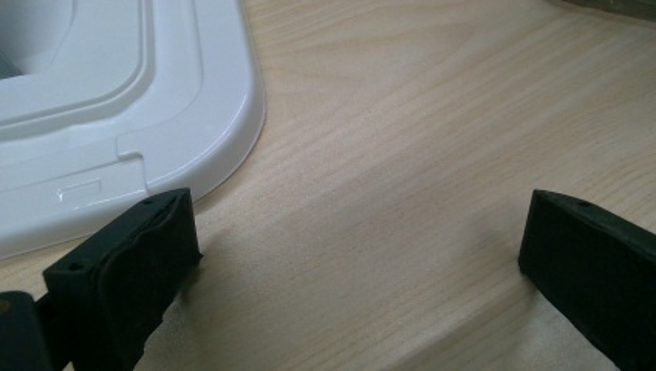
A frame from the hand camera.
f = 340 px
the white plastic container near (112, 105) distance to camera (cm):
11.1
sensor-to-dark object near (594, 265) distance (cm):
7.5
